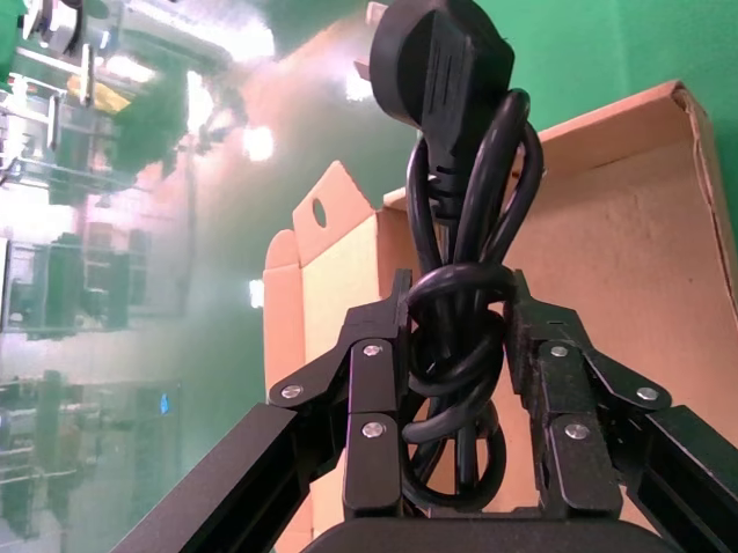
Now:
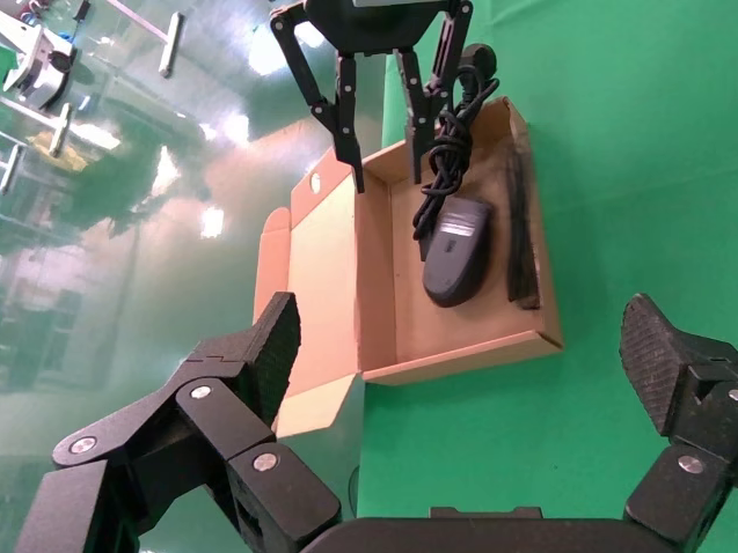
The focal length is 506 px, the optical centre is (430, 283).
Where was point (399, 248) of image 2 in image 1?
hidden
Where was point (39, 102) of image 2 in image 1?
[62, 45]
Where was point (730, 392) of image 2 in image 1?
on the gripper
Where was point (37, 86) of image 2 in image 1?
[54, 28]
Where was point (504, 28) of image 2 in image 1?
out of view
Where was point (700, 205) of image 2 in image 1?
out of view
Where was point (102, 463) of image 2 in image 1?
on the gripper
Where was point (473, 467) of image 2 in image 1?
out of view
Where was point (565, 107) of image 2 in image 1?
out of view
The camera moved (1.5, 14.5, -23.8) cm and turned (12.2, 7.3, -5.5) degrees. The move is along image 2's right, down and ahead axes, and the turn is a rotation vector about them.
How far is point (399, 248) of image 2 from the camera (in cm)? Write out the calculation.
Same point in image 1: hidden, so can't triangulate
Depth ≈ 53.7 cm
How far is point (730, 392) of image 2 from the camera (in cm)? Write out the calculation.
Same point in image 1: it moves with the camera, so can't triangulate
Depth ≈ 10.5 cm
